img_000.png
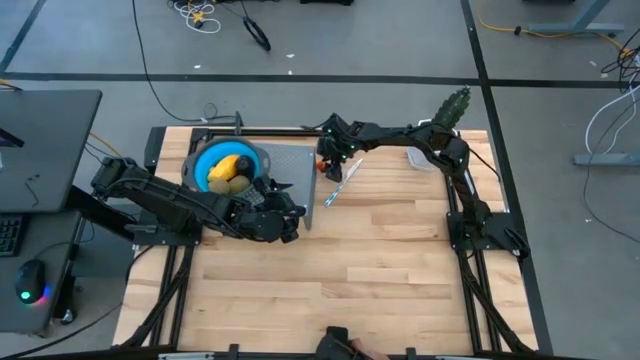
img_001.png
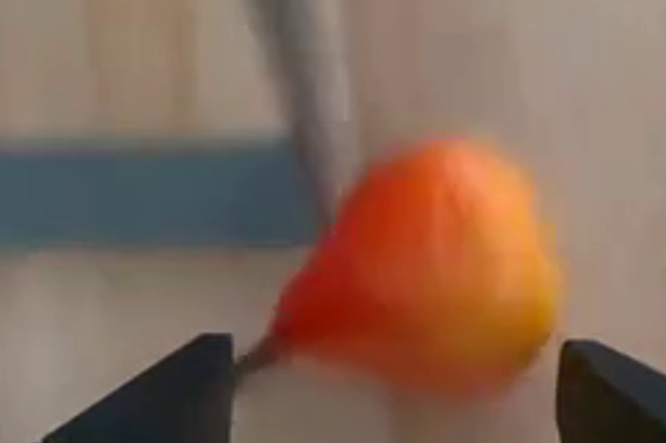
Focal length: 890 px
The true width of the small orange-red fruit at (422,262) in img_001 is 3 cm.
